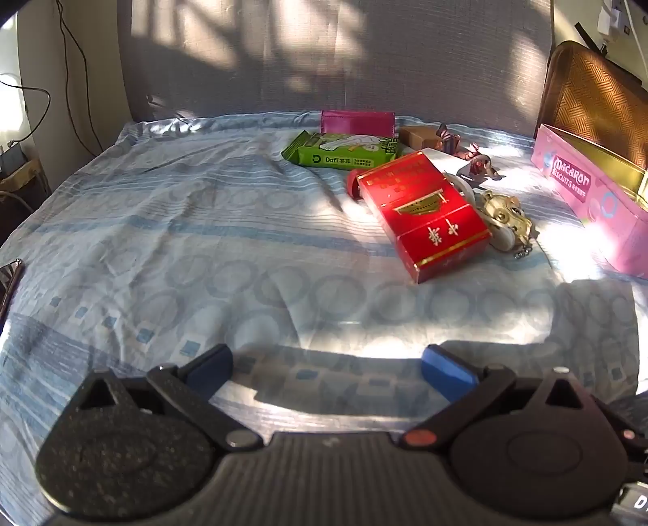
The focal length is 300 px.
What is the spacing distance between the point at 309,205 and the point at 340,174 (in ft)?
0.23

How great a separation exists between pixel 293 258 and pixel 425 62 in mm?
402

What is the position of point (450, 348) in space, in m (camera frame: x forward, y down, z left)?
(0.148, 0.037, -0.063)

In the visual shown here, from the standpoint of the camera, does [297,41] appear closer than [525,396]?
No

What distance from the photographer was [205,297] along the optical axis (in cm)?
17.3

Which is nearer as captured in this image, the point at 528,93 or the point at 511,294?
the point at 511,294

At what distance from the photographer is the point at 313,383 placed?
0.14 metres

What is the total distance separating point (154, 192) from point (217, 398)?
243 millimetres

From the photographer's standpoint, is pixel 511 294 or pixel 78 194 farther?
pixel 78 194

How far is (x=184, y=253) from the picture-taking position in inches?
7.97

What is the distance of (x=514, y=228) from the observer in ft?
0.66

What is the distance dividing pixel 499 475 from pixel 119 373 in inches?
6.84

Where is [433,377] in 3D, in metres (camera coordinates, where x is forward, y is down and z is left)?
(0.125, 0.044, -0.046)

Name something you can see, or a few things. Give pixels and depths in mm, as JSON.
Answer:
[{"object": "blue patterned sheet", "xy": [195, 259], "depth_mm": 197}, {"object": "grey fabric panel", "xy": [344, 61], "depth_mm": 382}, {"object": "magenta box", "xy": [359, 124], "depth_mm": 356}, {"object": "green wipes pack", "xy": [340, 152], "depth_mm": 294}, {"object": "red box", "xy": [423, 215], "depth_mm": 182}]

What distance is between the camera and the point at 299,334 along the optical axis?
6.16 inches

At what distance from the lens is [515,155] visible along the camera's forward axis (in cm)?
40.9

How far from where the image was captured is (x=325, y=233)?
22.0 cm

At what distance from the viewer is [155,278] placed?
18.3 cm
